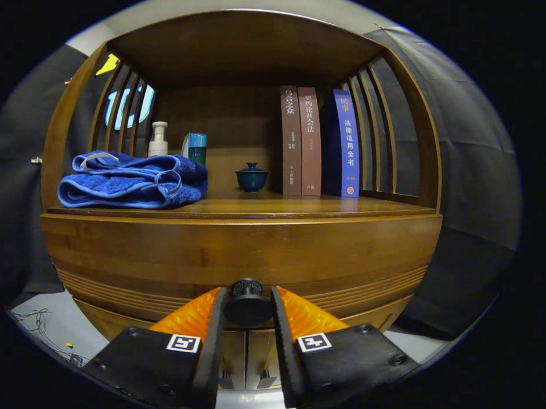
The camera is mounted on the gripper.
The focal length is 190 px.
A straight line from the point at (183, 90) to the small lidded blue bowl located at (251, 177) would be 16.0 inches long.
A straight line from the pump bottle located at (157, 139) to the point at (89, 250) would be 12.7 inches long.
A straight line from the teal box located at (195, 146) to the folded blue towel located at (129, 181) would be 8.8 inches long.
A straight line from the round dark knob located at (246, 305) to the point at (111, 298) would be 5.6 inches long.
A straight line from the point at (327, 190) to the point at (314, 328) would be 15.3 inches long.
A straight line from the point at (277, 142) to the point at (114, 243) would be 18.9 inches long.
